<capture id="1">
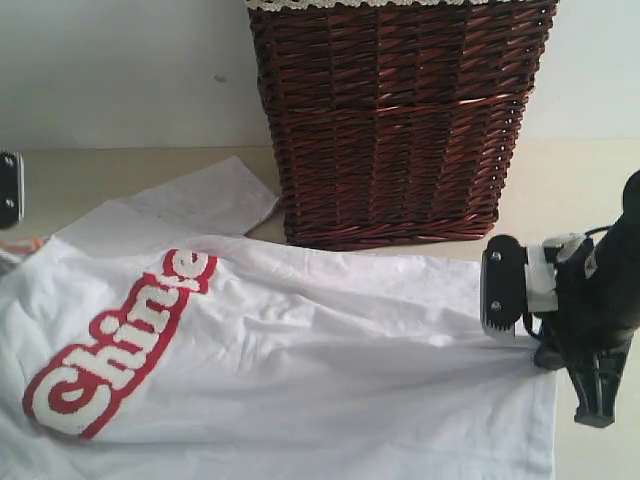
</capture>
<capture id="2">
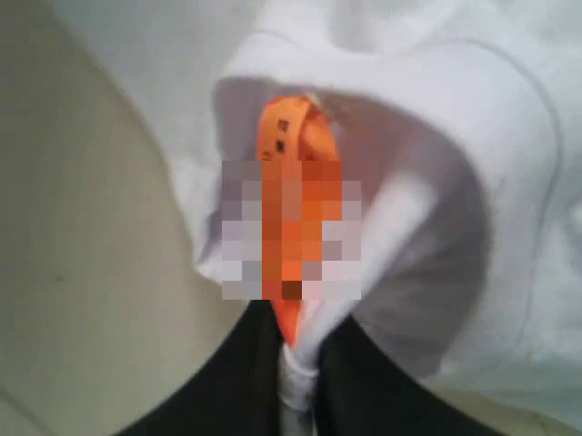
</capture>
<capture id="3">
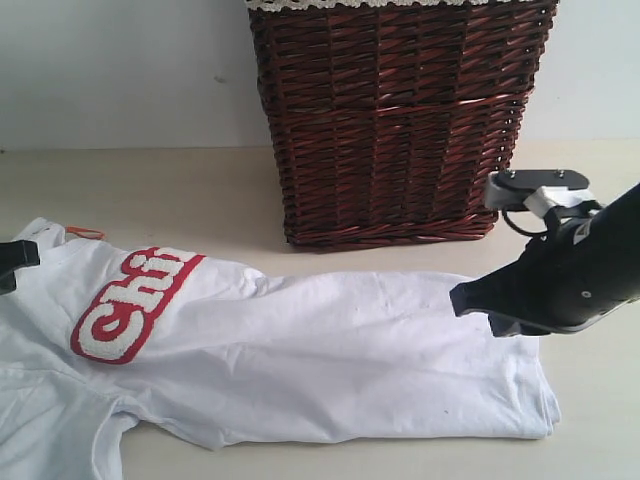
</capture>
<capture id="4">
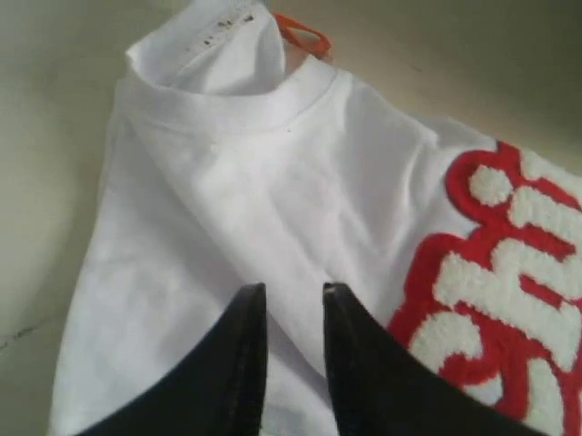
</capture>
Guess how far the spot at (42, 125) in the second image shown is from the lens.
279 mm

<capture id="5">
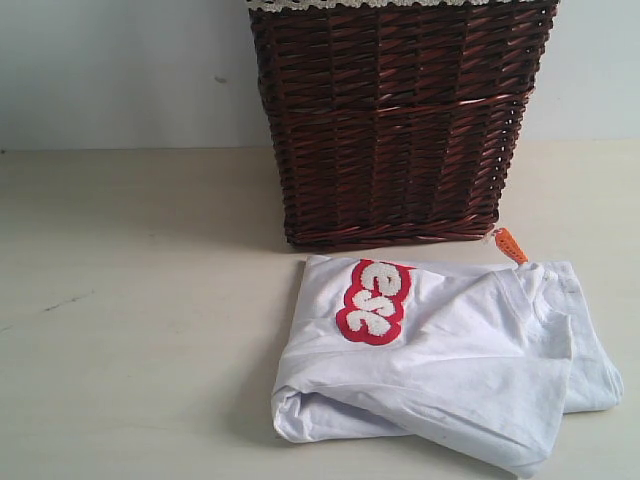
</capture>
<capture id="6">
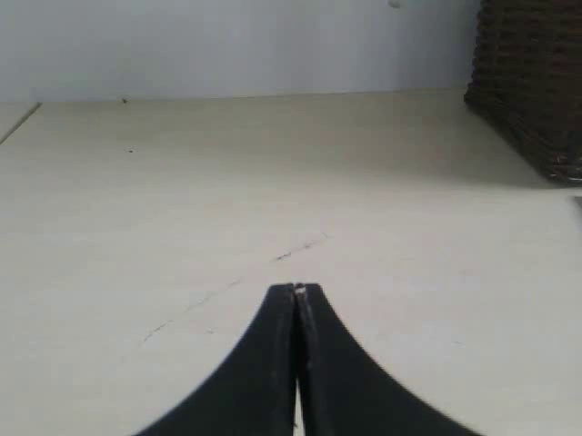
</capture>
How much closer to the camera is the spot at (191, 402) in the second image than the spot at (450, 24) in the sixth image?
562 mm

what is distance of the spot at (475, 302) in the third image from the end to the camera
176 mm

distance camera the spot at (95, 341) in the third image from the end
194 mm

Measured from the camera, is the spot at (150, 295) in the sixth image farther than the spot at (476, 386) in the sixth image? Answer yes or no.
Yes

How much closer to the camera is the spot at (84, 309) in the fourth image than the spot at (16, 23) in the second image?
61 mm

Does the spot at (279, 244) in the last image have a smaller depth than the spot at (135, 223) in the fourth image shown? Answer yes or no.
No

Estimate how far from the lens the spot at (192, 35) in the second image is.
206 mm

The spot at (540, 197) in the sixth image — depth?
448 mm

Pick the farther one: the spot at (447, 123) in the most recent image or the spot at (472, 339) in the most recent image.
The spot at (447, 123) in the most recent image

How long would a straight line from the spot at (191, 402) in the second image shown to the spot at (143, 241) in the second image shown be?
214 mm

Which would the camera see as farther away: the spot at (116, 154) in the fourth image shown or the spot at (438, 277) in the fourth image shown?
The spot at (116, 154) in the fourth image shown

